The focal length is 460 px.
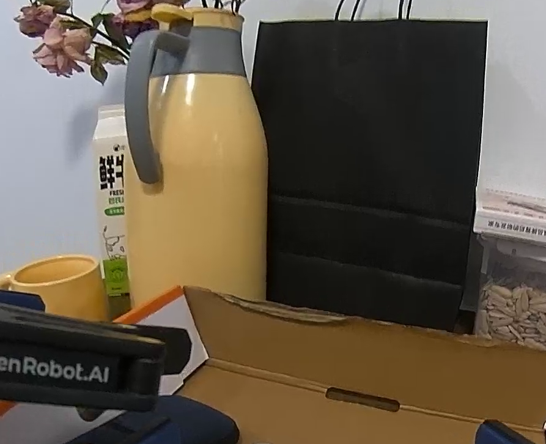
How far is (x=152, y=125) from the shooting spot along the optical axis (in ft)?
1.226

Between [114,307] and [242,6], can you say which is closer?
[114,307]

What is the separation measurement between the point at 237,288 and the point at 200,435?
17.6 cm

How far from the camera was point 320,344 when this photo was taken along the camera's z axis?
337 mm

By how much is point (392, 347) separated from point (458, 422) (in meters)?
0.079

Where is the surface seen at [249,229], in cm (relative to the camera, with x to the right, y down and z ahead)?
(-2.1, 0.7, 41.5)

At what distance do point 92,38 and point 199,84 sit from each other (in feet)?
0.735

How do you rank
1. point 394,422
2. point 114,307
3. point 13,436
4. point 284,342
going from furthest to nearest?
point 114,307, point 284,342, point 394,422, point 13,436

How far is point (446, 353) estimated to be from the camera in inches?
11.65

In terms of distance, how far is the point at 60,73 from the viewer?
0.474m

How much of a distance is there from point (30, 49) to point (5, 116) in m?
0.167

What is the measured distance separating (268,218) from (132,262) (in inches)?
6.44

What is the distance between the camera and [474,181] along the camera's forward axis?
1.293 ft

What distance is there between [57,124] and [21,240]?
294 millimetres

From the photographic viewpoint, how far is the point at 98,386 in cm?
10.5

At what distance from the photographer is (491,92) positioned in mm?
480

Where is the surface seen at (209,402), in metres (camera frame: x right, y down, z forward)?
(-0.051, 0.136, 0.327)

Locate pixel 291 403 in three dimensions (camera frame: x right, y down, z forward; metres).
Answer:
(0.013, 0.137, 0.325)

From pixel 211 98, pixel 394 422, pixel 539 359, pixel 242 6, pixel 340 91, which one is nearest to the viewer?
pixel 539 359

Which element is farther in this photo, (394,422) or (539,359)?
(394,422)

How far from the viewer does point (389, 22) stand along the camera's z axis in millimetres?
420

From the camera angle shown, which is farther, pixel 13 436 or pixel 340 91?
pixel 340 91

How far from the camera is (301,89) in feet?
1.569
